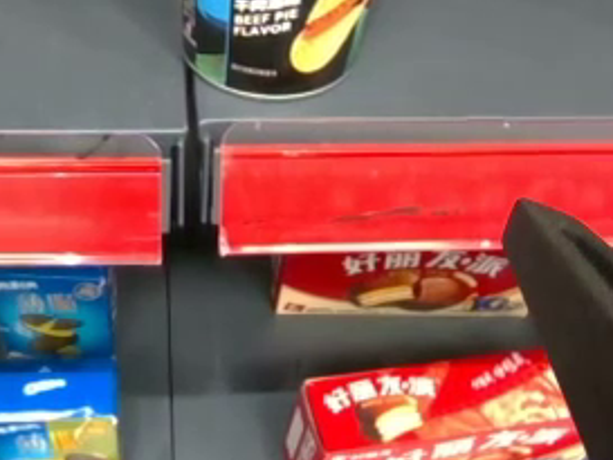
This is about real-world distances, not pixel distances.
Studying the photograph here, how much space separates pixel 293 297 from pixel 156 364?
0.402 ft

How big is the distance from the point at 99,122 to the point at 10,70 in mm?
44

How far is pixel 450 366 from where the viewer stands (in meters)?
0.51

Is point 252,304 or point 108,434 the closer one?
point 108,434

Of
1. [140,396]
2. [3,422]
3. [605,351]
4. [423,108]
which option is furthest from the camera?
[140,396]

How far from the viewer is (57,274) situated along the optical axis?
469mm

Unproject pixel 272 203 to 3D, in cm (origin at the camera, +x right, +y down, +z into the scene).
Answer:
(-1.2, -0.9, 25.3)

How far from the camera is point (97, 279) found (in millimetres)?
483

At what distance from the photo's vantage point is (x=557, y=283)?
11.7 cm

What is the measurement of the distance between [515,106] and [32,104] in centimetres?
16.6

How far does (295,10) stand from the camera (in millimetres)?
230

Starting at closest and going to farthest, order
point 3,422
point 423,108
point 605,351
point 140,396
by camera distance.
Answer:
point 605,351
point 423,108
point 3,422
point 140,396

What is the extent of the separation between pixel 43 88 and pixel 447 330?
0.45 meters

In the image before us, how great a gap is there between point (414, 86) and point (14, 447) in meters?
0.35

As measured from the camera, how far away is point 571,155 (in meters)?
0.27

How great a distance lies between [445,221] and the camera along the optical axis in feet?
0.88

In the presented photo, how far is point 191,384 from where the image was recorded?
56.2 cm

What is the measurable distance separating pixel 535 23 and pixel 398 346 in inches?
14.02

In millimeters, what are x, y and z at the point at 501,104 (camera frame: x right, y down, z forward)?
(65, -43, 267)

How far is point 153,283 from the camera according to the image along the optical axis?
0.61 m

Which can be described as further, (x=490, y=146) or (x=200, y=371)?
(x=200, y=371)

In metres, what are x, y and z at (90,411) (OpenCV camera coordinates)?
(-0.132, 0.112, 0.434)
